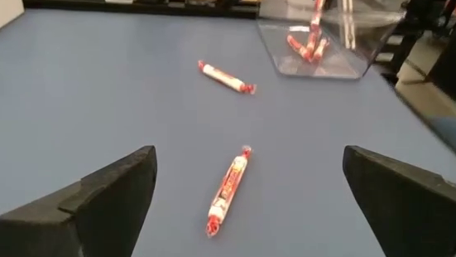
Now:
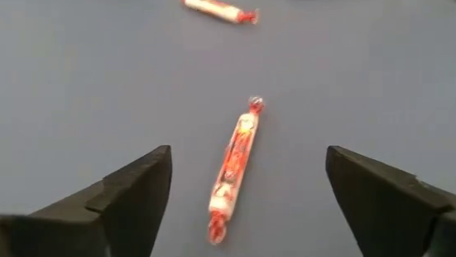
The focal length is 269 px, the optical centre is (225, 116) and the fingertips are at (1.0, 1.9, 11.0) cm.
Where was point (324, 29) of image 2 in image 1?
[302, 105]
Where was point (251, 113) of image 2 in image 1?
[242, 156]
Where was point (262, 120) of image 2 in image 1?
[250, 164]
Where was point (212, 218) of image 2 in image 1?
[210, 220]
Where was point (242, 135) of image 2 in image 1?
[235, 170]
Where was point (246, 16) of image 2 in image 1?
[246, 87]
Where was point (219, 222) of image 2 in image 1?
[215, 223]
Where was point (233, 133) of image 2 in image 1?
[229, 168]
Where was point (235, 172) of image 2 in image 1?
[228, 193]
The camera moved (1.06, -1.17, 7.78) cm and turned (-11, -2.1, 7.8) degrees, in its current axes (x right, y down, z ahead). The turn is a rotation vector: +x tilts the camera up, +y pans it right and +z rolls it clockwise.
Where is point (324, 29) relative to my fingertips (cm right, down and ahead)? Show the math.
Match in image 1: (302, 105)
Lens distortion: small
With the camera's turn undone = (302, 105) rotated by (11, 2.1, -7.8) degrees = (309, 40)
Disparity in x = 309 − 324 = -15 px
Pixels from centre = 309 − 225 = 84 px
Depth = (focal length × move right − pixels from centre × move ahead) / disparity = (269 × 1.06 − 84 × 7.78) / (-15) = (285.14 − 653.52) / (-15) = -368.38 / (-15) = 24.6 cm
Right of the camera = (x − centre x) × depth / focal length = (324 − 225) × 24.6 / 269 = 9.1 cm
Down from the camera = (y − centre y) × depth / focal length = (29 − 116) × 24.6 / 269 = -8.0 cm
From the fingertips = (right, down, depth) − fingertips = (9.1, -8.0, 24.6) − (1.0, 1.9, 11.0) = (8.1, -9.9, 13.6) cm
Between the fingers? no
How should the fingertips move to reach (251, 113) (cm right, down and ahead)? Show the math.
Match in image 1: (242, 156)
Lens distortion: small
With the camera's turn undone = (242, 156) rotated by (11, 2.1, -7.8) degrees = (253, 101)
Disparity in y = 101 − 113 = -12 px
Pixels from centre = 101 − 116 = -15 px
Depth = (focal length × move down − pixels from centre × move ahead) / disparity = (269 × (-1.17) − (-15) × 7.78) / (-12) = (-314.73 − (-116.7)) / (-12) = -198.03 / (-12) = 16.5 cm
Right of the camera = (x − centre x) × depth / focal length = (251 − 225) × 16.5 / 269 = 1.6 cm
Down from the camera = (y − centre y) × depth / focal length = (113 − 116) × 16.5 / 269 = -0.2 cm
From the fingertips = (right, down, depth) − fingertips = (1.6, -0.2, 16.5) − (1.0, 1.9, 11.0) = (0.6, -2.1, 5.5) cm
Between the fingers? no
